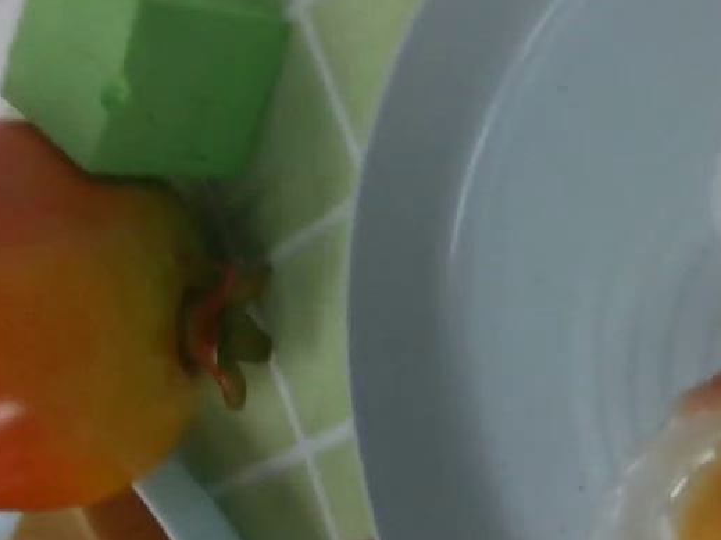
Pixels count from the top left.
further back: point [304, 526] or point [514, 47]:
point [304, 526]
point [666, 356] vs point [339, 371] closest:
point [666, 356]
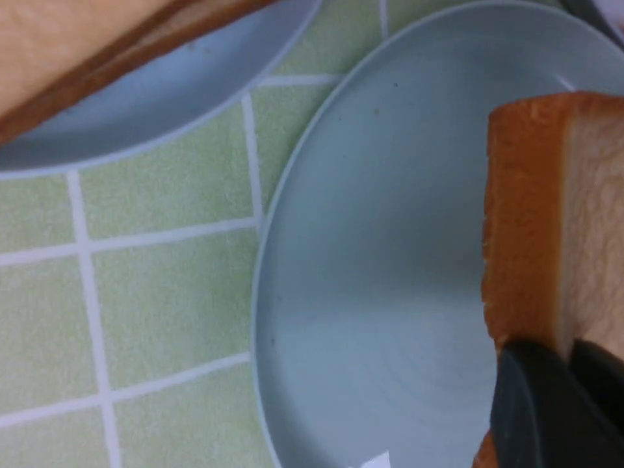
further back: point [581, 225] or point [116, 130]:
point [116, 130]
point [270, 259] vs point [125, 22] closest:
point [125, 22]
